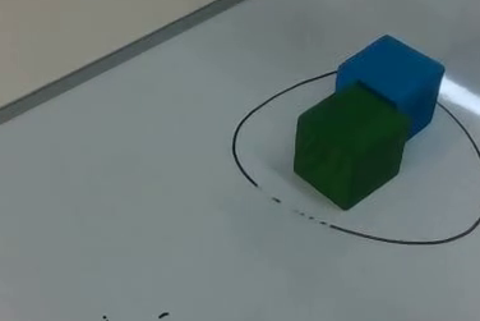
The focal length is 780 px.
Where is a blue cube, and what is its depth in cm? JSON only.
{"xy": [391, 69], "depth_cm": 50.6}
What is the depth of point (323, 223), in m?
0.501
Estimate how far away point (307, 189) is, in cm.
52.0
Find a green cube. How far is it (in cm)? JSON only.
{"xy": [351, 137], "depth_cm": 47.3}
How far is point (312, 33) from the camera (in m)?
0.628
